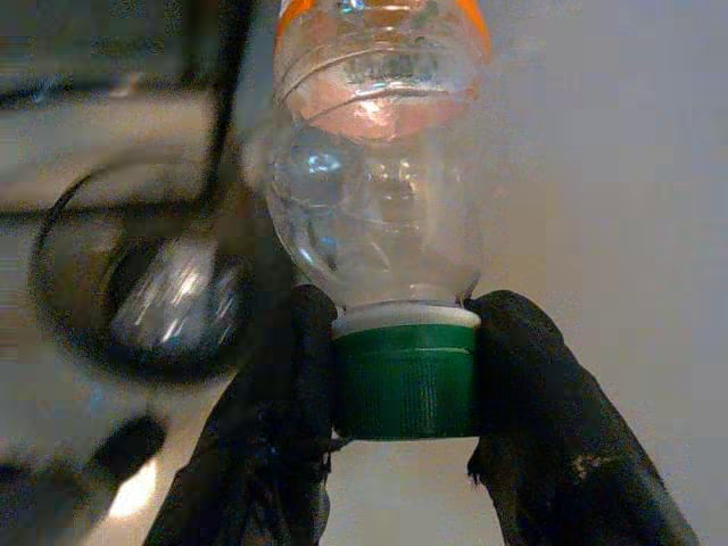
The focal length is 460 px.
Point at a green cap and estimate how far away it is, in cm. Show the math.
Pixel: (405, 375)
Opposite edges: (337, 374), (473, 374)
Apparent size = 473 - 337 = 136 px
Real size ≈ 2.3 cm
Depth = focal length · real size / apparent size = 460 · 2.3 / 136 = 7.8 cm
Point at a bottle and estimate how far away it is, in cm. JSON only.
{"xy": [375, 167], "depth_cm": 9.6}
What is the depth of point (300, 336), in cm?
7.8
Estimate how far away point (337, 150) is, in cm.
9.9
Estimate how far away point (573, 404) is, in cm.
6.3
